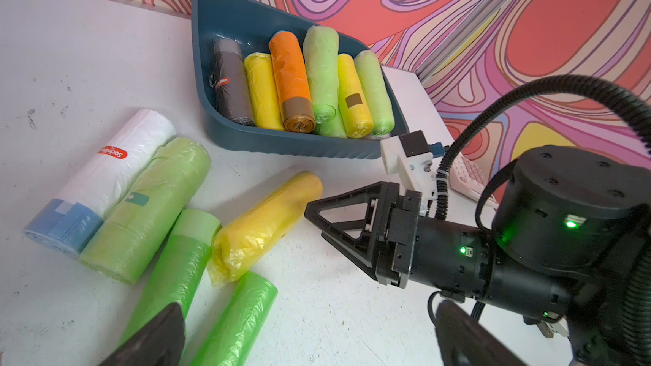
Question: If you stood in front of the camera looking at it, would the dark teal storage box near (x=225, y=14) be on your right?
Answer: Yes.

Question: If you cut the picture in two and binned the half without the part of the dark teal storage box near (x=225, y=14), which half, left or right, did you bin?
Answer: Right.

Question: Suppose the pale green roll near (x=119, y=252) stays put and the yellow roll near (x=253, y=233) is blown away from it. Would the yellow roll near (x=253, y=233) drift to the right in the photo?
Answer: Yes.

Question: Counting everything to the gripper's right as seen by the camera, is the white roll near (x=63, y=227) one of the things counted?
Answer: No.

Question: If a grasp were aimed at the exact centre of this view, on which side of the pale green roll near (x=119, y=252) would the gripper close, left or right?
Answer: Right.

